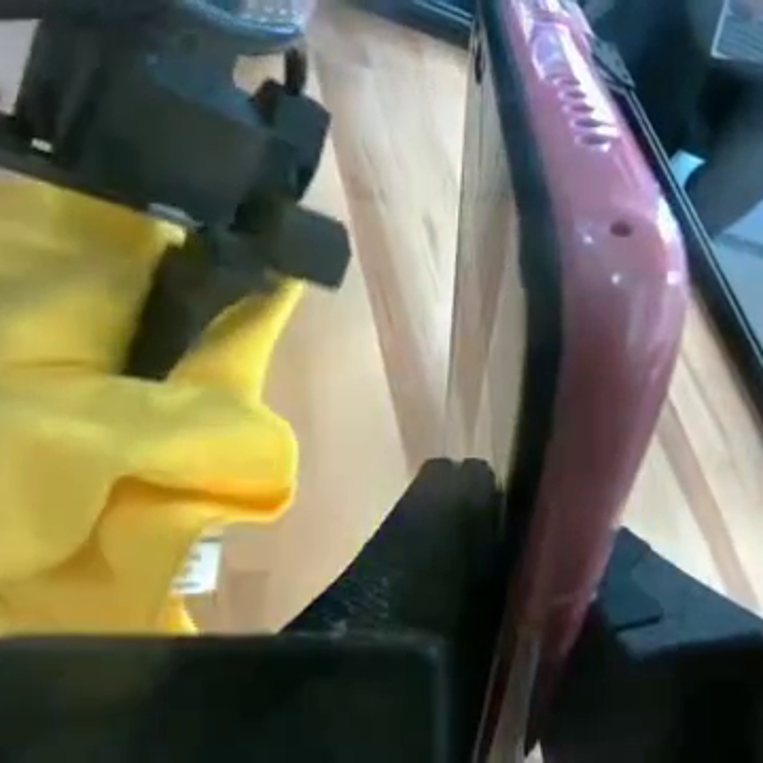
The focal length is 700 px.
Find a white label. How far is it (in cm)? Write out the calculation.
Pixel: (200, 579)
Endpoints: (189, 593), (219, 535)
Size in pixels = sqrt((219 - 189)^2 + (593 - 535)^2) = 65 px
Physical size ≈ 2.4 cm
Distance = focal length * physical size / size in pixels = 700 * 2.4 / 65 = 25.8 cm
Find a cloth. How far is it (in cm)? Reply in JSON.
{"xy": [30, 477], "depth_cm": 21.3}
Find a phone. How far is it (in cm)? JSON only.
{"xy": [573, 278], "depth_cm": 5.6}
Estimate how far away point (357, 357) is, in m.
0.35
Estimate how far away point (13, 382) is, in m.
0.24
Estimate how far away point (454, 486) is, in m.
0.09
